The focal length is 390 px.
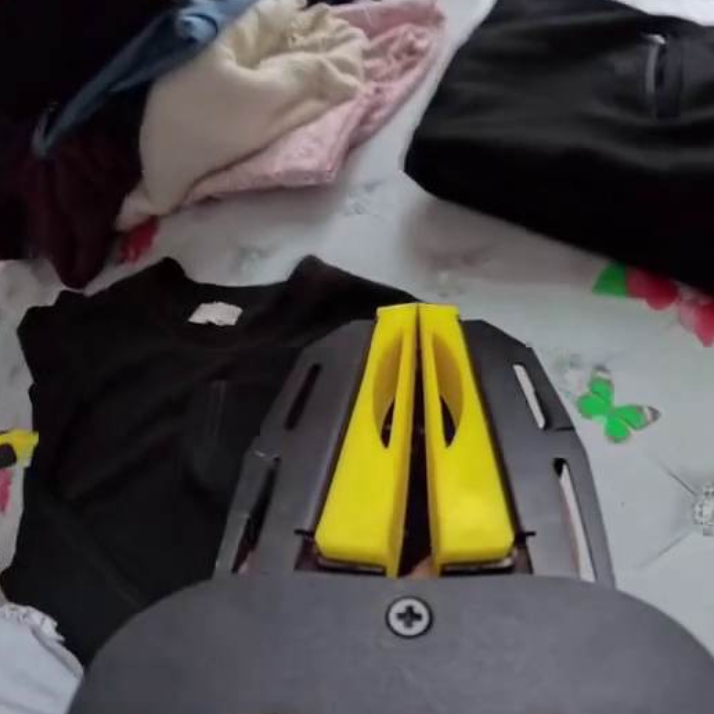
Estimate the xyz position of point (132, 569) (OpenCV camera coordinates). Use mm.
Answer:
(-243, 230, 348)

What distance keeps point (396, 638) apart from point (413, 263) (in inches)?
12.48

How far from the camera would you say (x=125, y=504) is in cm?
37.3

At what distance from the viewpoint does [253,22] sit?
336mm

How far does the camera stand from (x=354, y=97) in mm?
387

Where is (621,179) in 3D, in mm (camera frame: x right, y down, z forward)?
(185, -122, 211)

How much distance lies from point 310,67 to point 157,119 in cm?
18.9

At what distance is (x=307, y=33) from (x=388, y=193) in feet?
0.879

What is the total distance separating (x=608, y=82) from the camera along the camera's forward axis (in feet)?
0.775

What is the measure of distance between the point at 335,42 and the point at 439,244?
0.323 meters

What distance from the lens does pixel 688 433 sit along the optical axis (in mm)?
211

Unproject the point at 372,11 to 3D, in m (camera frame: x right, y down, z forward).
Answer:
(0.010, -0.471, 0.399)

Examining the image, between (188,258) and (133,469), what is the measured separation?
0.261 m

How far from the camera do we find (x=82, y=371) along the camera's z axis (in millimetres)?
435

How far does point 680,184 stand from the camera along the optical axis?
19.0 cm

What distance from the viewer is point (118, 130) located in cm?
38.9

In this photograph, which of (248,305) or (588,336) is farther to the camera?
(248,305)

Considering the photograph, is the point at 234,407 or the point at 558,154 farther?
the point at 234,407

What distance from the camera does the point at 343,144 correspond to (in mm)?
368

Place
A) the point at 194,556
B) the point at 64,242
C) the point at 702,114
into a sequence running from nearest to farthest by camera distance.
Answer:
the point at 702,114, the point at 194,556, the point at 64,242

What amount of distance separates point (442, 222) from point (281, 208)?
0.193 m

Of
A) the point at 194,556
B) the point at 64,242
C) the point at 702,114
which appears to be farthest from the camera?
the point at 64,242

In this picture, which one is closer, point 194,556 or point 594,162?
point 594,162
